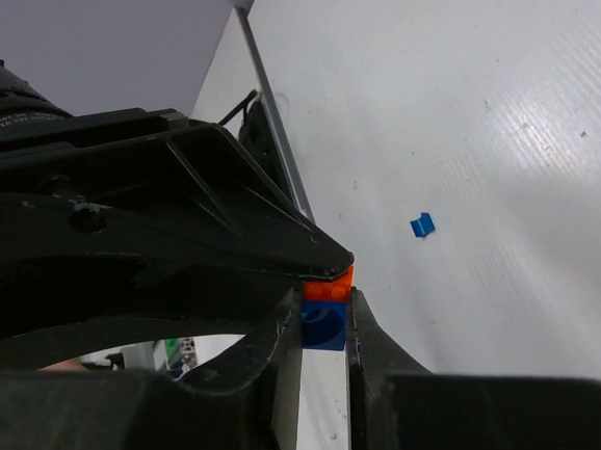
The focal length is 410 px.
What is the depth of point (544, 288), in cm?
26.9
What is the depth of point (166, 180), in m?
0.150
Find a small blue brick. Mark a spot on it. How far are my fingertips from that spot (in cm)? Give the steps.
Where the fingertips would meet: pixel (326, 298), depth ≈ 14.9 cm
Small blue brick: pixel (322, 317), depth ≈ 13.9 cm
Forward = object depth − fingertip depth = 13.9 − 14.9 = -1.0 cm
Right of the fingertips ≈ -0.1 cm
Down from the fingertips ≈ 0.5 cm
Total distance = √(forward² + right² + down²) = √((-1.0)² + (-0.1)² + 0.5²) = 1.1 cm
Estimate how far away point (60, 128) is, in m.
0.135
